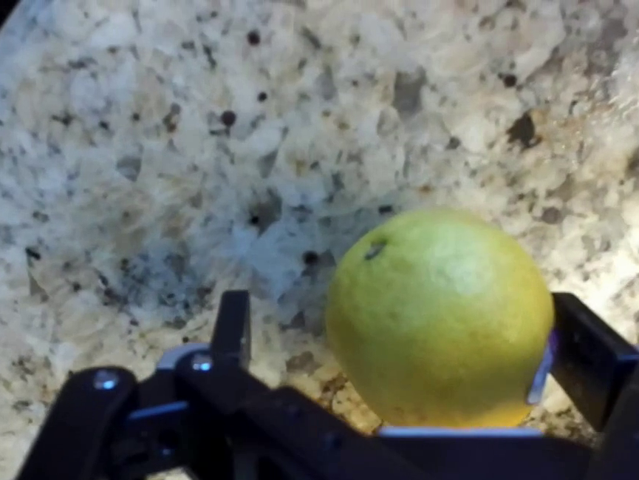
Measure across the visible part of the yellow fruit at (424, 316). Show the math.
Actual size ≈ 5.6 cm
Edges: (325, 313), (554, 322)
Size in the image = √((554 - 325)² + (322 - 313)²) = 229 px
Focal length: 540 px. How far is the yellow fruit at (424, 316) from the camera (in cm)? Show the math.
Distance = focal length · actual size / size in the image = 540 · 5.6 / 229 = 13.2 cm
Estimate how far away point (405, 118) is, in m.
0.151
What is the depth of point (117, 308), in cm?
16.6
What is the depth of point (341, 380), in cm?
17.9
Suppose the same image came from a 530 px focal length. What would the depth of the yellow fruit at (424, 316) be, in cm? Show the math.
Distance = focal length · actual size / size in the image = 530 · 5.6 / 229 = 13.0 cm
